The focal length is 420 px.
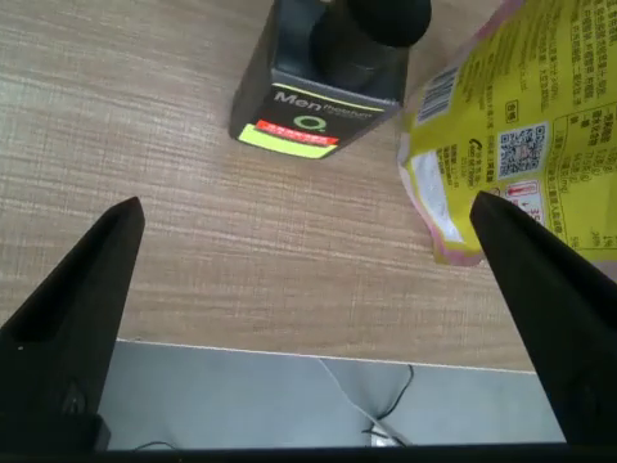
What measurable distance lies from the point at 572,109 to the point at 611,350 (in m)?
0.142

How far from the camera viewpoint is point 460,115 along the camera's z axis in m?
0.235

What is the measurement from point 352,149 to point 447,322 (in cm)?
13.2

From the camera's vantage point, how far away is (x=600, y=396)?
0.078 metres

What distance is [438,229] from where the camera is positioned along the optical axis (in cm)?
27.3

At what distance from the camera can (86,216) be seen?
0.726 ft

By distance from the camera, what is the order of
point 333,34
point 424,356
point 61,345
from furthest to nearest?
point 424,356 > point 333,34 > point 61,345

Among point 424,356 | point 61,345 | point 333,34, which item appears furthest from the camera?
point 424,356

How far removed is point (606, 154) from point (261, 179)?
6.59 inches

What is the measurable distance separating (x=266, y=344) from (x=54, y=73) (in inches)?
7.75

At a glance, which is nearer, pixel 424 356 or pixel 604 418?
pixel 604 418

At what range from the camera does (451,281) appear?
29.4 cm

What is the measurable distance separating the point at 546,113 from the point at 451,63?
0.095 m

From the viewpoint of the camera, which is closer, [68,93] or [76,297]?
[76,297]

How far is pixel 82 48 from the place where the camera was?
8.87 inches

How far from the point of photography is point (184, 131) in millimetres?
242

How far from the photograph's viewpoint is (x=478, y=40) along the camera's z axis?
0.251 meters

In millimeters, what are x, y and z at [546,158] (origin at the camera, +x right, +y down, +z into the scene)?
(102, -31, 189)

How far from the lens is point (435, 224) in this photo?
0.276m

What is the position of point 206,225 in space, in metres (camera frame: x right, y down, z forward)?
(-0.061, -0.003, 0.243)

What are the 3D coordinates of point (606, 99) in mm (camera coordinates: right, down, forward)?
(116, -52, 173)

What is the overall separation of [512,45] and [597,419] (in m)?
0.190

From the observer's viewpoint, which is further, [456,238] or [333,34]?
[456,238]
